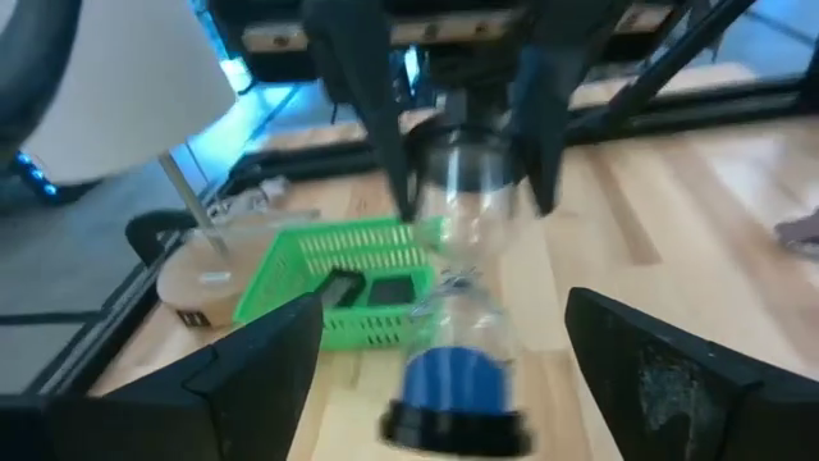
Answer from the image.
fingertip move to the hourglass	0.1 cm to the right / 2.6 cm down / 1.2 cm back
